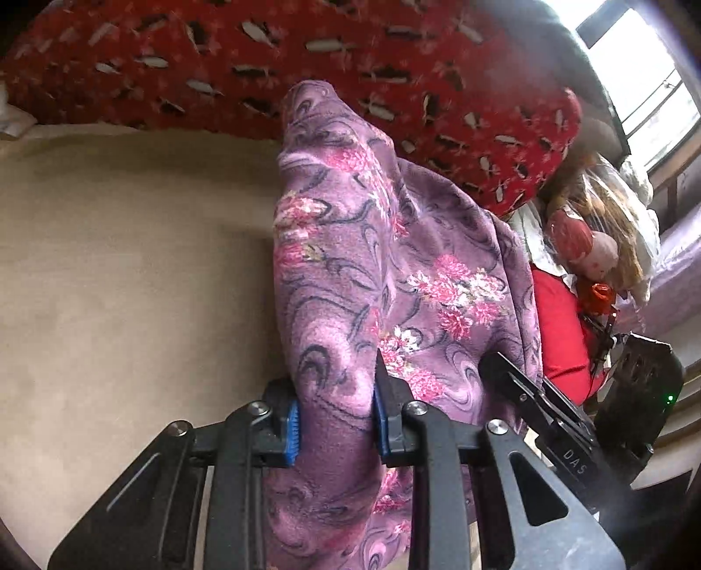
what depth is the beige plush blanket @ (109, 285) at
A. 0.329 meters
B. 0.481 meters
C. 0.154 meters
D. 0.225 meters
C
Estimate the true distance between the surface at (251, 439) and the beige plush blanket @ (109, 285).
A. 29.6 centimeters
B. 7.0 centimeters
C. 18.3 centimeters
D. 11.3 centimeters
C
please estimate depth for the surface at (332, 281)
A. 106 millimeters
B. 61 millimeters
A
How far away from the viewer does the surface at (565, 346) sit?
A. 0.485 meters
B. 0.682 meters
A
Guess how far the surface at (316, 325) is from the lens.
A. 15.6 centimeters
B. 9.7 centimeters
B
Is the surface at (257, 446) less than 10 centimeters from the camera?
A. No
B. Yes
B
